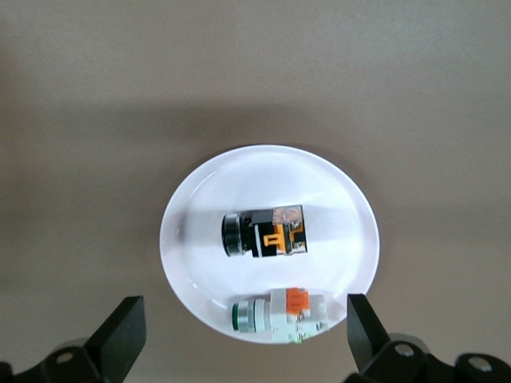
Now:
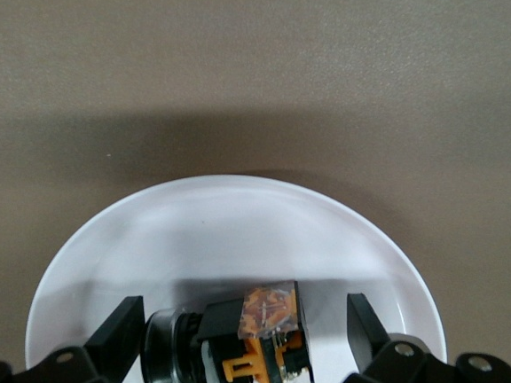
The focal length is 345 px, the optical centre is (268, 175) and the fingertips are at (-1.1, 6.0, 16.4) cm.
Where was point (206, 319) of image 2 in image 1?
[254, 216]
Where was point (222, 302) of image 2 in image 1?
[261, 213]
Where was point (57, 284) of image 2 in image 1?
[175, 203]
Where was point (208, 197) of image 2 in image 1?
[256, 157]
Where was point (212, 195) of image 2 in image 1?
[258, 156]
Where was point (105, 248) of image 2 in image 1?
[199, 184]
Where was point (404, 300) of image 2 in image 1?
[361, 221]
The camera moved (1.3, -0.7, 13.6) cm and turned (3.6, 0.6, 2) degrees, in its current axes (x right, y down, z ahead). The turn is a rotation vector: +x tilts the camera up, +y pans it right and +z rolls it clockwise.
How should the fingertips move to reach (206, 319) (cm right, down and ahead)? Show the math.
Same point in image 1: (254, 216)
Lens distortion: small
Corrected for the turn = (254, 216) rotated by (-3.6, -0.6, -2) degrees = (252, 239)
Shift in y = 239 − 319 = -80 px
Pixels from centre = 239 − 175 = 64 px
Depth = (focal length × move down − pixels from centre × move ahead) / shift = (345 × (-0.7) − 64 × 13.6) / (-80) = (-241.5 − 870.4) / (-80) = -1111.9 / (-80) = 13.9 cm
Right of the camera = (x − centre x) × depth / focal length = (206 − 268) × 13.9 / 345 = -2.5 cm
Down from the camera = (y − centre y) × depth / focal length = (319 − 175) × 13.9 / 345 = 5.8 cm
Offset = (right, down, depth) − fingertips = (-2.5, 5.8, 13.9) − (-1.1, 6.0, 16.4) = (-1.4, -0.2, -2.5) cm
Would closing now pinch that exact spot? yes
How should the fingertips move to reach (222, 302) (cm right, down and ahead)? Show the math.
Same point in image 1: (261, 213)
Lens distortion: small
Corrected for the turn = (261, 213) rotated by (-3.6, -0.6, -2) degrees = (259, 235)
Shift in y = 235 − 302 = -67 px
Pixels from centre = 235 − 175 = 60 px
Depth = (focal length × move down − pixels from centre × move ahead) / shift = (345 × (-0.7) − 60 × 13.6) / (-67) = (-241.5 − 816) / (-67) = -1057.5 / (-67) = 15.8 cm
Right of the camera = (x − centre x) × depth / focal length = (222 − 268) × 15.8 / 345 = -2.1 cm
Down from the camera = (y − centre y) × depth / focal length = (302 − 175) × 15.8 / 345 = 5.8 cm
Offset = (right, down, depth) − fingertips = (-2.1, 5.8, 15.8) − (-1.1, 6.0, 16.4) = (-1.0, -0.2, -0.6) cm
Would closing now pinch that exact spot? yes
